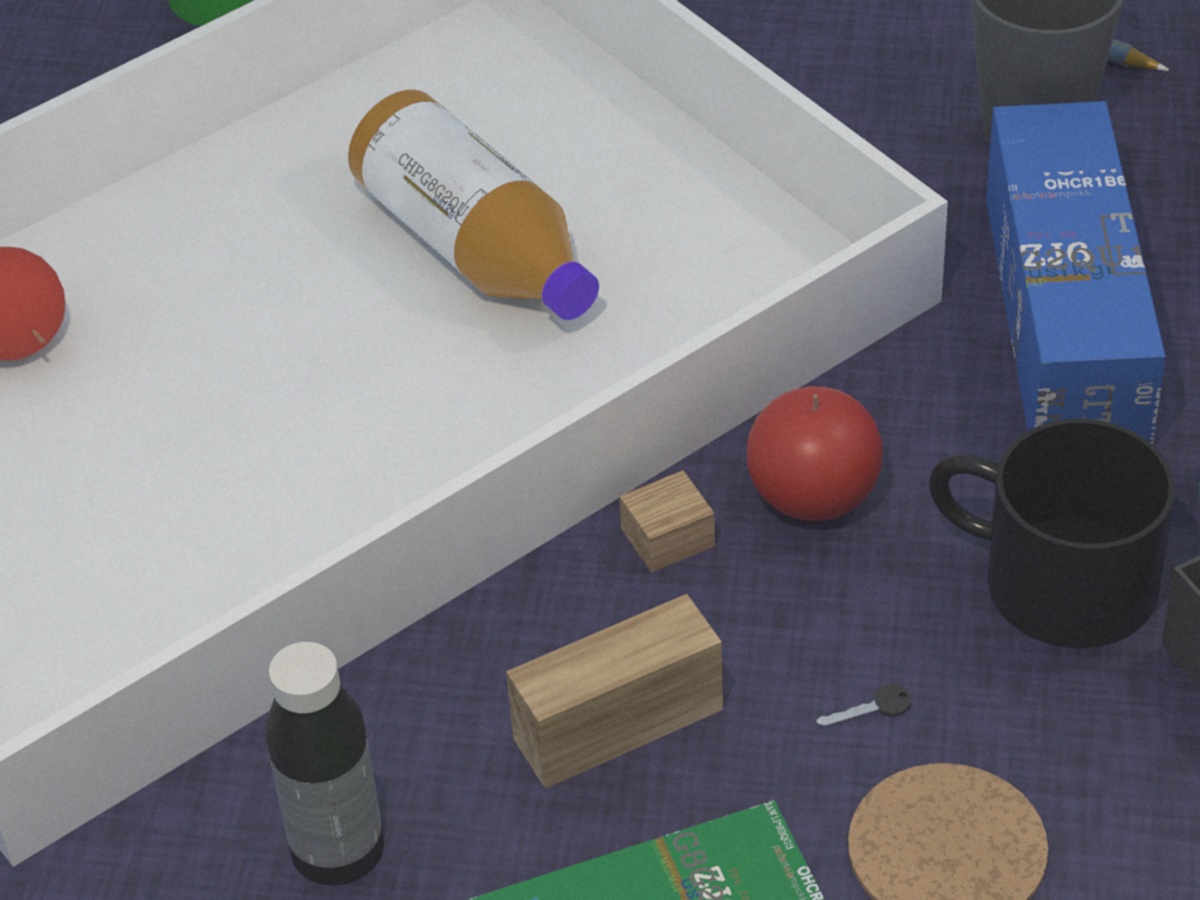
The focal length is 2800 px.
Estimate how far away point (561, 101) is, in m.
1.705
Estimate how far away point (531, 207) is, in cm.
154.7
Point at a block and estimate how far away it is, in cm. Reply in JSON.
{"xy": [667, 521], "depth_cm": 143.6}
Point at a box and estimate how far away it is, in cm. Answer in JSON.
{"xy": [1072, 268], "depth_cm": 148.5}
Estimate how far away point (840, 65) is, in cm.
172.1
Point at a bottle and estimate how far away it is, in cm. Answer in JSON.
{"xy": [322, 768], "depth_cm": 125.6}
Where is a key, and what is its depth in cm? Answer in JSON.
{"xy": [881, 704], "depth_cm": 137.8}
